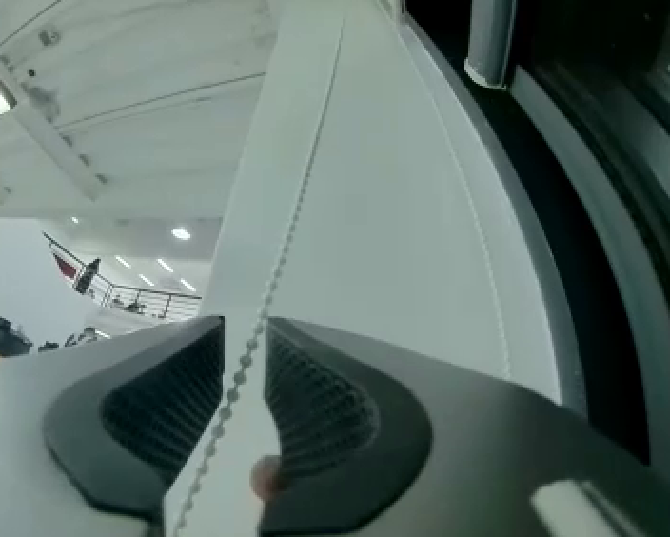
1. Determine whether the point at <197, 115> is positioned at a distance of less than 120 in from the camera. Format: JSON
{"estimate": true}
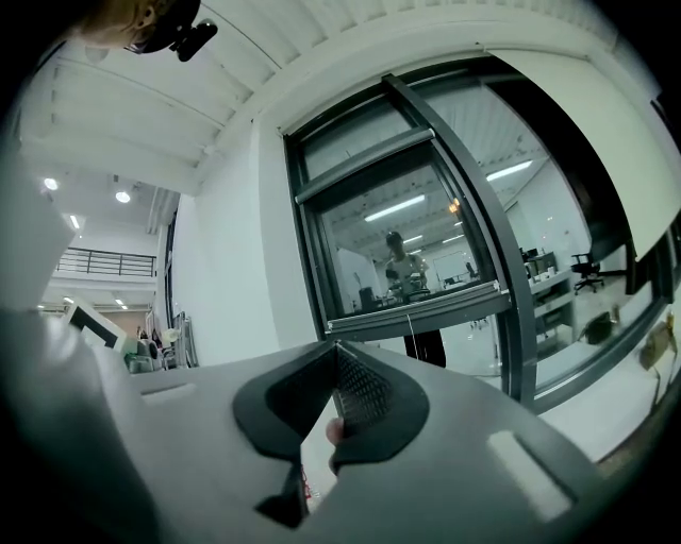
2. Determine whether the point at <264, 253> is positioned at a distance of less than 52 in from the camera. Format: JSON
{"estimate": true}
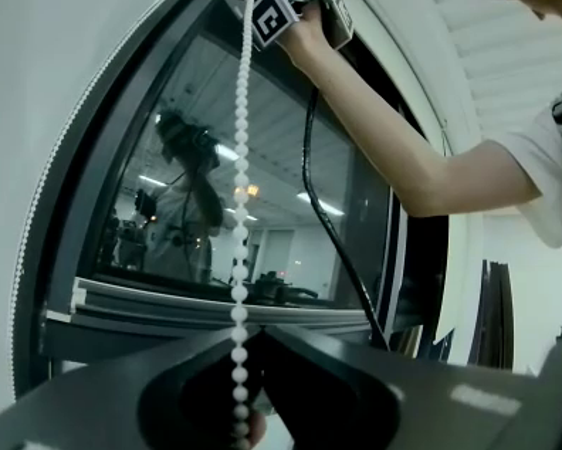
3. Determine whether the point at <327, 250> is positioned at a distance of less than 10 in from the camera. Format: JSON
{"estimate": false}
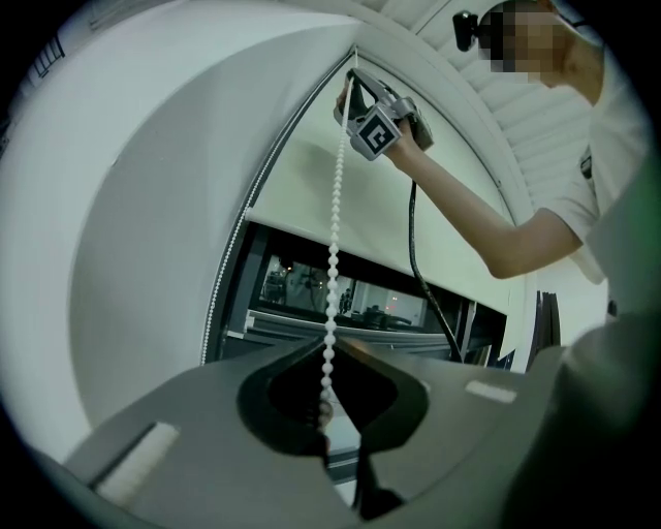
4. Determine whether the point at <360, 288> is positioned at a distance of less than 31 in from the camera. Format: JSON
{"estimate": true}
